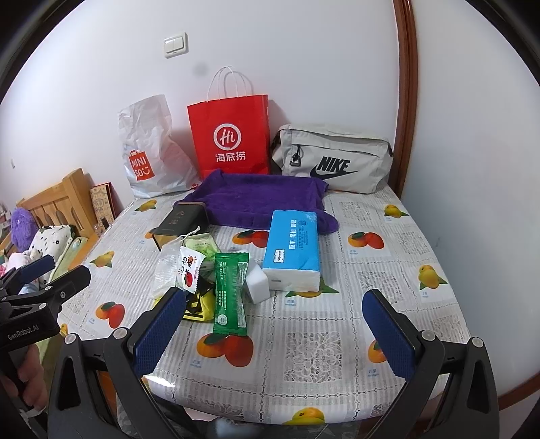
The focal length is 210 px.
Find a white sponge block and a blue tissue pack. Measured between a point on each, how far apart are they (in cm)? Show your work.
White sponge block: pixel (257, 290), depth ≈ 30.1 cm
Blue tissue pack: pixel (291, 256), depth ≈ 32.0 cm
Gap in the image plane ≈ 7.0 cm
Depth gap = 32.0 − 30.1 = 1.9 cm
Distance = √(gap in the image plane² + depth gap²) = √(7.0² + 1.9²) = 7.3 cm
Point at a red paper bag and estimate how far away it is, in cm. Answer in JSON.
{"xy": [229, 128], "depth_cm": 55.2}
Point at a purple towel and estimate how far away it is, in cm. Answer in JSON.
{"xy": [237, 200], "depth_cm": 56.2}
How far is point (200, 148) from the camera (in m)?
0.59
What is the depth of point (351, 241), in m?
0.42
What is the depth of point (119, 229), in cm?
49.5
